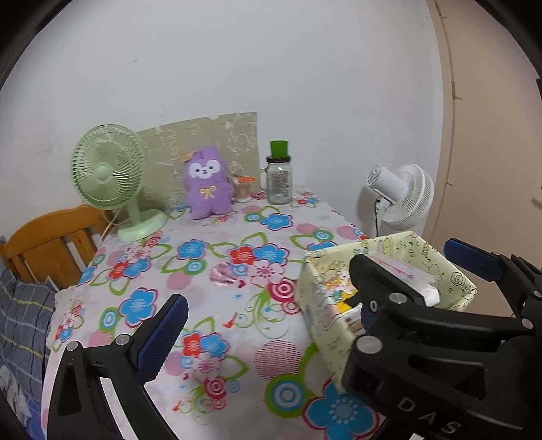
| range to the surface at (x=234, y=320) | 28.3 cm |
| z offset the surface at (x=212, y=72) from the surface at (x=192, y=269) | 9.8 cm |
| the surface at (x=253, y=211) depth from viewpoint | 59.1 cm |
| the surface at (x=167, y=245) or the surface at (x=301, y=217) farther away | the surface at (x=301, y=217) |
